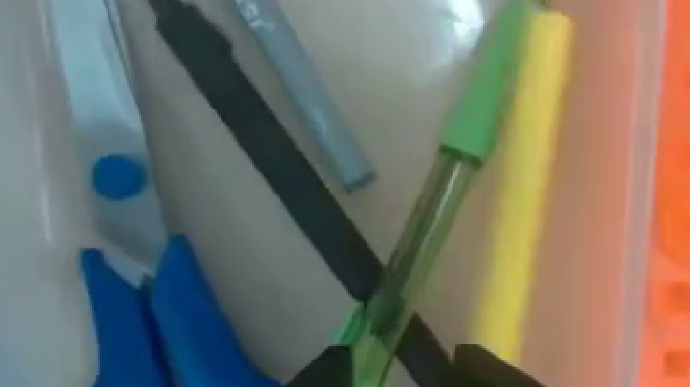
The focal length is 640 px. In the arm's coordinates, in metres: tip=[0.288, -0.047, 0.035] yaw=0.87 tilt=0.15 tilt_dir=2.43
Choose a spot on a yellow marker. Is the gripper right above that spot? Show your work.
Yellow marker: at (509, 258)
Going straight down, the gripper lands at: (393, 324)
Gap right in the picture ≈ 0.023 m
Gap up in the picture ≈ 0.015 m
Picture right, in the arm's axes = (cos(yaw), sin(yaw)) = (cos(0.87), sin(0.87)) = (0.645, 0.764)
Picture up, in the arm's axes = (-sin(yaw), cos(yaw)) = (-0.764, 0.645)
Move = gap right × picture right + gap up × picture up = 0.023 × (0.645, 0.764) + 0.015 × (-0.764, 0.645) = (0.003, 0.027) m
Goal = tip + move = (0.288, -0.047) + (0.003, 0.027) = (0.291, -0.020) m
Length of the move = √(0.003² + 0.027²) = 0.027 m
Lined up (within 0.02 m)? 0.027 ≥ 0.02, so no
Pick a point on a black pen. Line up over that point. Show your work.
Black pen: at (274, 171)
Going straight down, the gripper lands at: (393, 324)
Gap right in the picture ≈ -0.026 m
Gap up in the picture ≈ 0.032 m
Picture right, in the arm's axes = (cos(yaw), sin(yaw)) = (cos(0.87), sin(0.87)) = (0.645, 0.764)
Picture up, in the arm's axes = (-sin(yaw), cos(yaw)) = (-0.764, 0.645)
Move = gap right × picture right + gap up × picture up = -0.026 × (0.645, 0.764) + 0.032 × (-0.764, 0.645) = (-0.041, 0.001) m
Goal = tip + move = (0.288, -0.047) + (-0.041, 0.001) = (0.247, -0.046) m
Length of the move = √((-0.041)² + 0.001²) = 0.041 m
Already lined up (within 0.02 m)? 0.041 ≥ 0.02, so no
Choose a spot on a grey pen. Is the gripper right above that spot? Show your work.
Grey pen: at (286, 63)
Going straight down, the gripper lands at: (393, 324)
Gap right in the picture ≈ -0.024 m
Gap up in the picture ≈ 0.055 m
Picture right, in the arm's axes = (cos(yaw), sin(yaw)) = (cos(0.87), sin(0.87)) = (0.645, 0.764)
Picture up, in the arm's axes = (-sin(yaw), cos(yaw)) = (-0.764, 0.645)
Move = gap right × picture right + gap up × picture up = -0.024 × (0.645, 0.764) + 0.055 × (-0.764, 0.645) = (-0.058, 0.017) m
Goal = tip + move = (0.288, -0.047) + (-0.058, 0.017) = (0.230, -0.030) m
Length of the move = √((-0.058)² + 0.017²) = 0.060 m
Lined up (within 0.02 m)? 0.060 ≥ 0.02, so no
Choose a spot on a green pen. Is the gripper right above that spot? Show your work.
Green pen: at (450, 200)
Going straight down, the gripper lands at: (393, 324)
Gap right in the picture ≈ 0.011 m
Gap up in the picture ≈ 0.026 m
Picture right, in the arm's axes = (cos(yaw), sin(yaw)) = (cos(0.87), sin(0.87)) = (0.645, 0.764)
Picture up, in the arm's axes = (-sin(yaw), cos(yaw)) = (-0.764, 0.645)
Move = gap right × picture right + gap up × picture up = 0.011 × (0.645, 0.764) + 0.026 × (-0.764, 0.645) = (-0.013, 0.025) m
Goal = tip + move = (0.288, -0.047) + (-0.013, 0.025) = (0.275, -0.022) m
Length of the move = √((-0.013)² + 0.025²) = 0.028 m
Lined up (within 0.02 m)? 0.028 ≥ 0.02, so no
